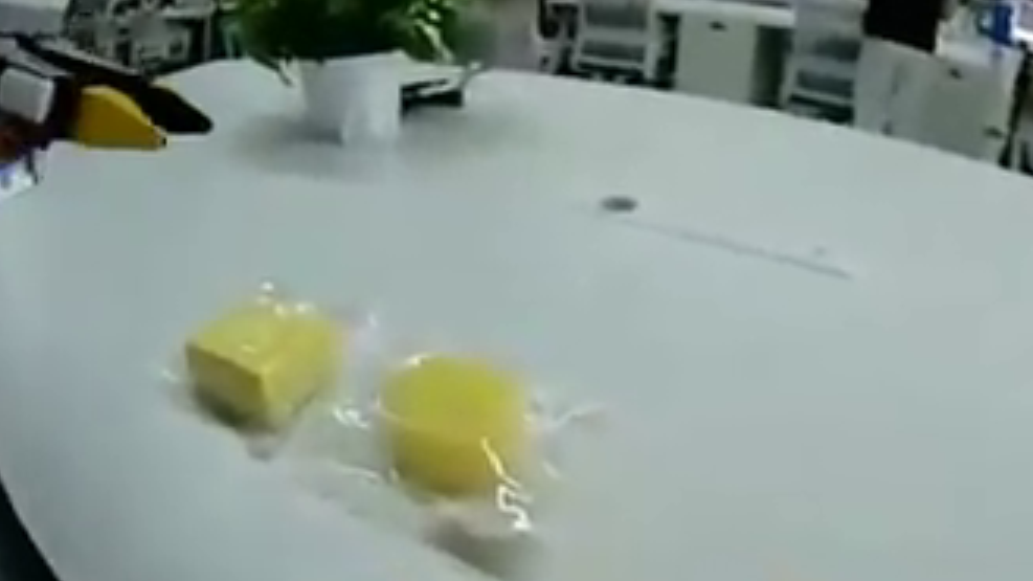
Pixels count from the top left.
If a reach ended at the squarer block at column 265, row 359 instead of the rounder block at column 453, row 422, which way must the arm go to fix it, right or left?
right

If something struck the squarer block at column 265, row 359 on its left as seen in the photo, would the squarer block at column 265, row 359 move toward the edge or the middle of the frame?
the middle

